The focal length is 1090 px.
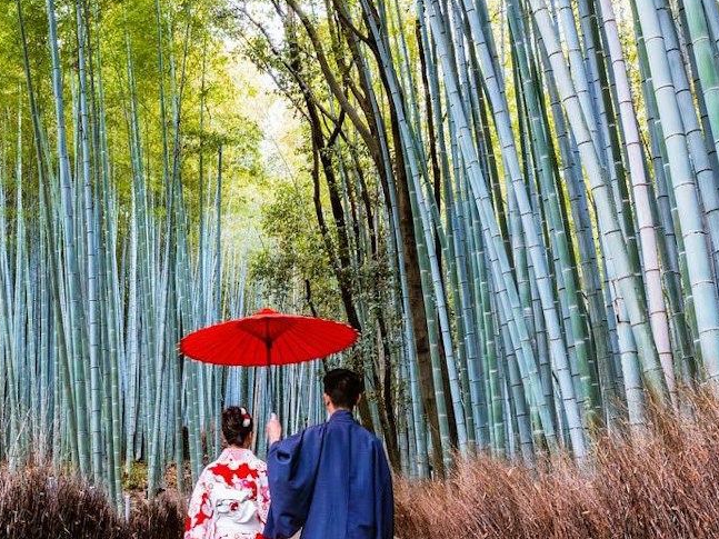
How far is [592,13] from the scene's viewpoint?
15.3ft

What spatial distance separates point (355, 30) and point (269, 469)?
669cm

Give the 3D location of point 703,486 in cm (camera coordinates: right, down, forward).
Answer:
(94, 60, 306)

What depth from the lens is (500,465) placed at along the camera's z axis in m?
5.42

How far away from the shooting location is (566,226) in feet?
16.5

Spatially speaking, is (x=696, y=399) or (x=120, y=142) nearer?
(x=696, y=399)

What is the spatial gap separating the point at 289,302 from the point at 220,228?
2.47 meters

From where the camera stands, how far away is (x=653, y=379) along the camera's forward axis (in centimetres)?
400

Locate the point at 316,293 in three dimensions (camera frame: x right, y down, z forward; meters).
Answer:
(-0.55, 0.30, 13.45)

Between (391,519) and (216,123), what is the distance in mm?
10689

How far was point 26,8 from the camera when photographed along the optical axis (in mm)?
8323

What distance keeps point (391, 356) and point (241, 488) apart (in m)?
8.91

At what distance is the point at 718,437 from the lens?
9.89 feet

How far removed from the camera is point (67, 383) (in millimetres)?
7116

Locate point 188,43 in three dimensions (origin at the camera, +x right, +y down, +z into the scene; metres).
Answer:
(-1.71, -2.24, 10.73)

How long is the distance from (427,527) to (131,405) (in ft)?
15.3

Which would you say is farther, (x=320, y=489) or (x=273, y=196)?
(x=273, y=196)

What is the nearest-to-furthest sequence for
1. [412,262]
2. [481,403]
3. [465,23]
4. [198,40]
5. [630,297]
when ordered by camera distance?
[630,297], [465,23], [481,403], [412,262], [198,40]

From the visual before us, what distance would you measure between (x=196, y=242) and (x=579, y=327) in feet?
33.4

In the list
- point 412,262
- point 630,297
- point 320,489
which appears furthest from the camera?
point 412,262

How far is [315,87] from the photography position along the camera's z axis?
1160 cm

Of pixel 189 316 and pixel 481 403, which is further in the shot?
pixel 189 316

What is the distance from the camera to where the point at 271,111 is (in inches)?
632
